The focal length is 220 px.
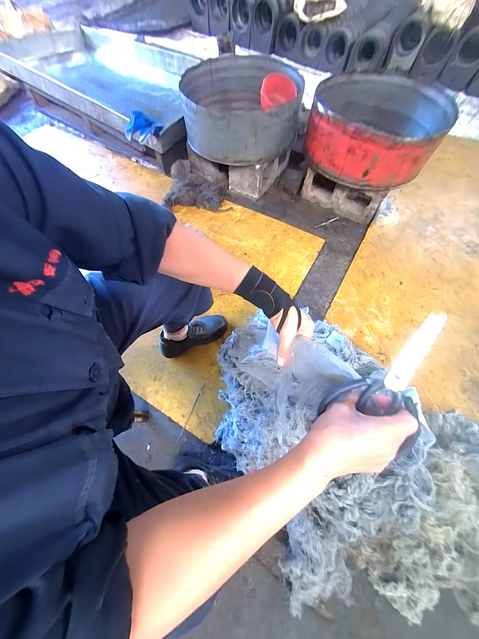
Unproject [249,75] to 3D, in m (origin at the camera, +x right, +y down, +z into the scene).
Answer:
(0.053, -1.248, 1.117)

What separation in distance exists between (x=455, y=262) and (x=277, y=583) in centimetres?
136.2

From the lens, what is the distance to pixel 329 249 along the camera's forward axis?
1030mm

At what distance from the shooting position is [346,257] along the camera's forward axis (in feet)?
3.300

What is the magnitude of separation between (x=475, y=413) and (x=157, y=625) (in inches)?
41.28

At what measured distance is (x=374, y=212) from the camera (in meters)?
1.021

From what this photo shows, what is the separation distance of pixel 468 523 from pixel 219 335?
82.0 cm

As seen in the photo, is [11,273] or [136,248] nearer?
[11,273]

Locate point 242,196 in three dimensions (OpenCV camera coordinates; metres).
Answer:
(0.016, -0.668, 1.193)

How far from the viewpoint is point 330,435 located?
24.2 cm

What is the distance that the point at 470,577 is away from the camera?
1.645 feet

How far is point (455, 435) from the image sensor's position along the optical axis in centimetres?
68.2

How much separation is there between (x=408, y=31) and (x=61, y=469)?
9.355 feet

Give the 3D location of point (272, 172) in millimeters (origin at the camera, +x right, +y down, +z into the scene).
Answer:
(179, -789, 1177)

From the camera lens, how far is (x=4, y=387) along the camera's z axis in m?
0.183

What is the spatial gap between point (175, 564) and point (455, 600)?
882mm

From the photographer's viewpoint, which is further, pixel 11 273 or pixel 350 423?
pixel 350 423

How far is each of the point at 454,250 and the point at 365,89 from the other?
2.770ft

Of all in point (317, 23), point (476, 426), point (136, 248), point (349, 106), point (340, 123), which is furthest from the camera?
point (317, 23)

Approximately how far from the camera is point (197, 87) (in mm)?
1107

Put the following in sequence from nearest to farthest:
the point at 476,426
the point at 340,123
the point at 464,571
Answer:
the point at 464,571 → the point at 476,426 → the point at 340,123

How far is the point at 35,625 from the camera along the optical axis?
13.6 centimetres

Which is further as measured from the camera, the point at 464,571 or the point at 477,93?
the point at 477,93
